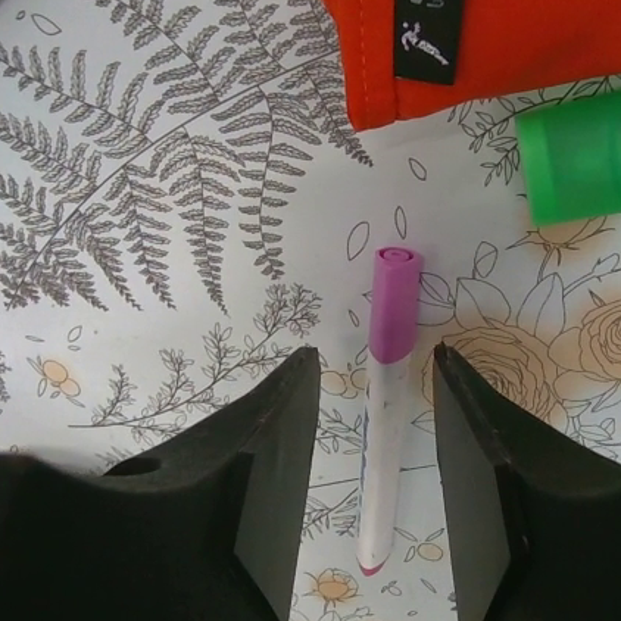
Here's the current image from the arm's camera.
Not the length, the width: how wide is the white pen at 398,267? 1.3cm
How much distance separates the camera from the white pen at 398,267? 15.2cm
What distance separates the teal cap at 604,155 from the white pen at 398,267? 5.7cm
